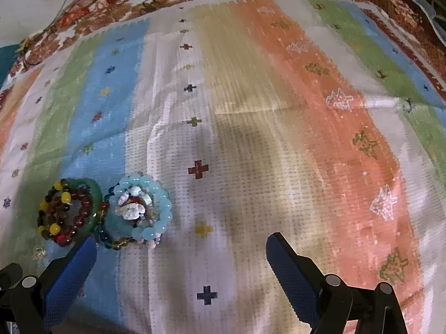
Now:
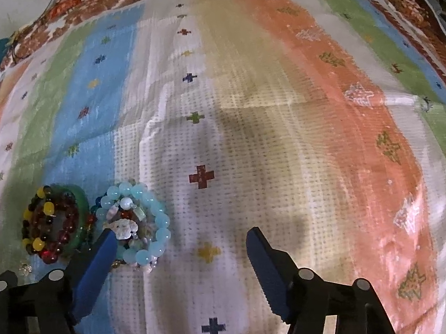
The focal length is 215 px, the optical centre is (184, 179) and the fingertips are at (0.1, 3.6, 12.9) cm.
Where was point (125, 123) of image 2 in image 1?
[134, 126]
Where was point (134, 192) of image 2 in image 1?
[142, 182]
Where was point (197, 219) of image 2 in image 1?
[194, 203]
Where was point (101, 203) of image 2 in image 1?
[113, 191]
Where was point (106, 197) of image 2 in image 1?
[119, 186]
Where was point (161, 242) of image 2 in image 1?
[164, 222]
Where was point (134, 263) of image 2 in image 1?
[141, 239]
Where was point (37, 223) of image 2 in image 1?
[53, 211]
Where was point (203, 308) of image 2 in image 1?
[199, 277]
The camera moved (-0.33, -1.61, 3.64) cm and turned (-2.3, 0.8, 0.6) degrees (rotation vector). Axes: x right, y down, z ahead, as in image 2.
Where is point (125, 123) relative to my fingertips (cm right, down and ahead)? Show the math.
In image 1: (134, 126)
Lens distortion: small
With the camera's turn undone = (134, 126) rotated by (2.3, -0.8, -0.6) degrees = (130, 117)
Shift in y = 117 - 123 = -6 px, too small to triangulate
Depth ≈ 21.3 cm
Right of the camera ≈ -6.3 cm
Down from the camera ≈ -5.8 cm
Offset = (right, down, depth) - fingertips = (-6.3, -5.8, 21.3) - (0.1, 3.6, 12.9) = (-6.4, -9.4, 8.4) cm
Between the fingers? no
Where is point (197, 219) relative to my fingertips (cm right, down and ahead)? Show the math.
In image 1: (194, 203)
Lens distortion: small
With the camera's turn undone = (194, 203) rotated by (2.3, -0.8, -0.6) degrees = (191, 194)
Shift in y = 194 - 219 = -25 px
Pixels from centre = 194 - 179 = 15 px
Depth = (focal length * move down - pixels from centre * move ahead) / shift = (215 * (-1.61) - 15 * 3.64) / (-25) = (-346.15 - 54.6) / (-25) = -400.75 / (-25) = 16.0 cm
Right of the camera = (x - centre x) * depth / focal length = (197 - 184) * 16.0 / 215 = 1.0 cm
Down from the camera = (y - centre y) * depth / focal length = (219 - 179) * 16.0 / 215 = 3.0 cm
Offset = (right, down, depth) - fingertips = (1.0, 3.0, 16.0) - (0.1, 3.6, 12.9) = (0.9, -0.6, 3.1) cm
Between the fingers? no
